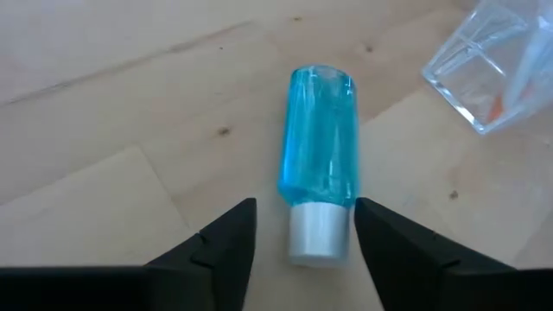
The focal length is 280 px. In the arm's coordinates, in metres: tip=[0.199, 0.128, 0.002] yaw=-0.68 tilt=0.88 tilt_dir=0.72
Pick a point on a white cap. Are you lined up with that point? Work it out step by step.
White cap: at (320, 219)
Where the gripper would land if lowered vertically: (304, 207)
Offset right in the image ≈ 0.003 m
Offset up in the image ≈ -0.007 m
Image right, in the arm's axes = (cos(yaw), sin(yaw)) = (cos(-0.68), sin(-0.68)) = (0.778, -0.629)
Image up, in the arm's axes = (-sin(yaw), cos(yaw)) = (0.629, 0.778)
Move = offset right × image right + offset up × image up = 0.003 × (0.778, -0.629) + (-0.007) × (0.629, 0.778) = (-0.002, -0.007) m
New position = tip + move = (0.199, 0.128) + (-0.002, -0.007) = (0.197, 0.121) m
Length of the move = √((-0.002)² + (-0.007)²) = 0.007 m
Lined up (within 0.02 m)? 0.007 < 0.02, so yes
